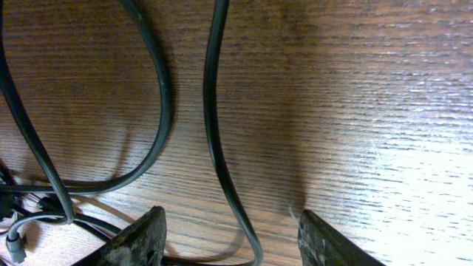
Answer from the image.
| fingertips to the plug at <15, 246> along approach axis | 5.2 cm |
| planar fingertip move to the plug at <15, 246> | left by 16.1 cm; down by 7.8 cm |
